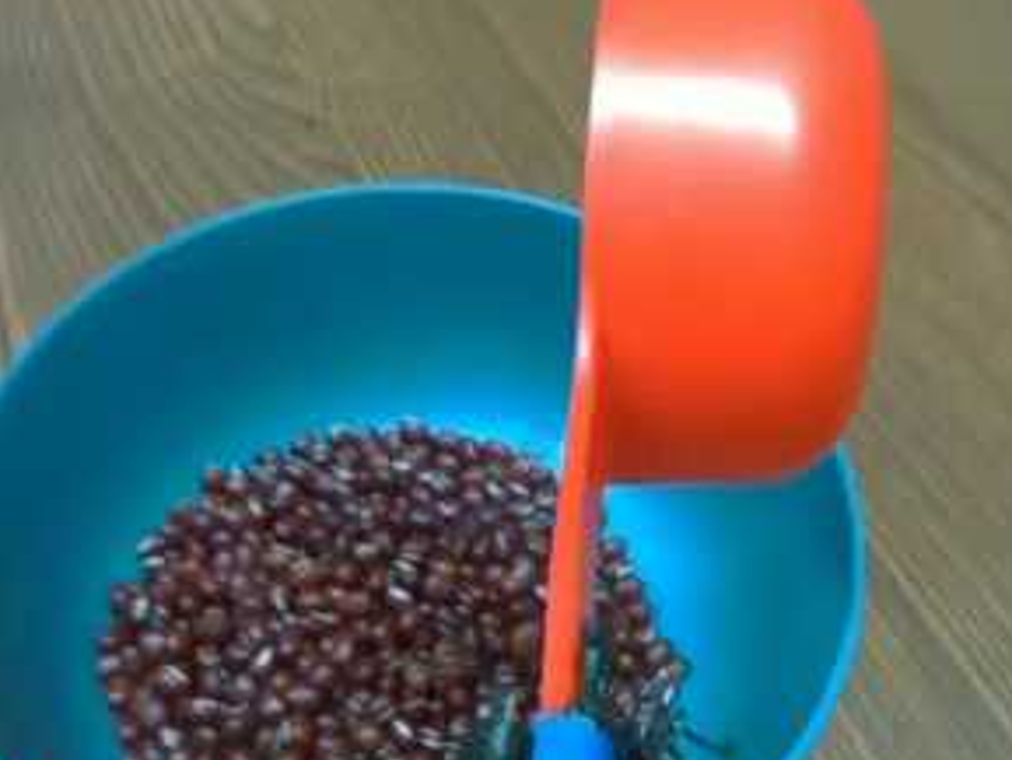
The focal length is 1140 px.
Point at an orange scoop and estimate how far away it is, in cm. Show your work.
Position in the image: (733, 180)
Edges: (578, 324), (867, 350)
Size in pixels = √((867 − 578)² + (350 − 324)²) = 290 px
Actual size ≈ 3.0 cm
Depth = focal length × actual size / size in pixels = 1140 × 3.0 / 290 = 11.8 cm
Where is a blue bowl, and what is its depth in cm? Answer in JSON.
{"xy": [358, 302], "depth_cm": 27.8}
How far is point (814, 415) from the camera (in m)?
0.118
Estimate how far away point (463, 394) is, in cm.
29.4
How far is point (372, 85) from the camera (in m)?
0.461
